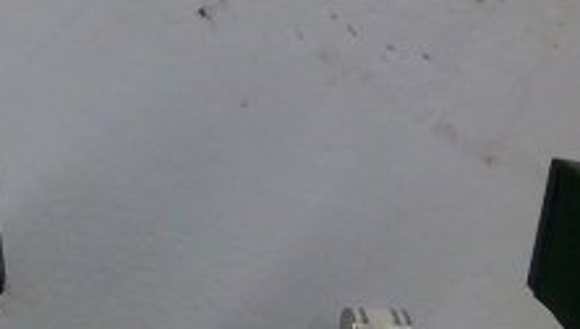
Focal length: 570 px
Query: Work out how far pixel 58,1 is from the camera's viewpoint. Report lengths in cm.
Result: 21.3 cm
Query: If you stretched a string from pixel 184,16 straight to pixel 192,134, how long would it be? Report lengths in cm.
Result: 5.2 cm
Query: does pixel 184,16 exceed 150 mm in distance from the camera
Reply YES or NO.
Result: YES
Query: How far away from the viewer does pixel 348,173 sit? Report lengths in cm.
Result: 20.3 cm
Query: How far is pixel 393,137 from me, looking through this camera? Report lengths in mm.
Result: 211 mm
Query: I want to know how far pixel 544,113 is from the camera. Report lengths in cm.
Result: 22.5 cm
